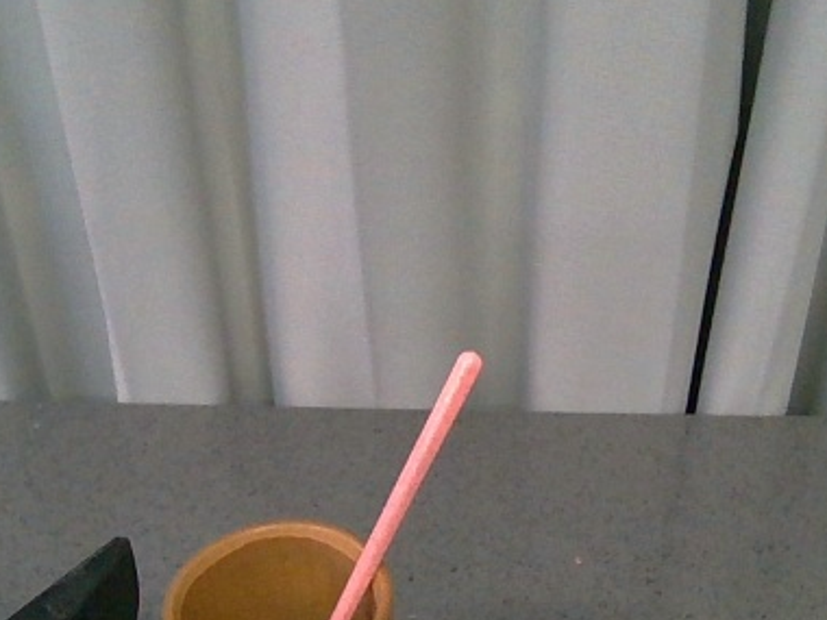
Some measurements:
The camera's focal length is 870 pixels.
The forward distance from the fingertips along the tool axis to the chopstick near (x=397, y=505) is 16.6 centimetres.
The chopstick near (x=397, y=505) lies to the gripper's left.
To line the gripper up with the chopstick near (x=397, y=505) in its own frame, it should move 1.2 centimetres to the left and 12.6 centimetres down.
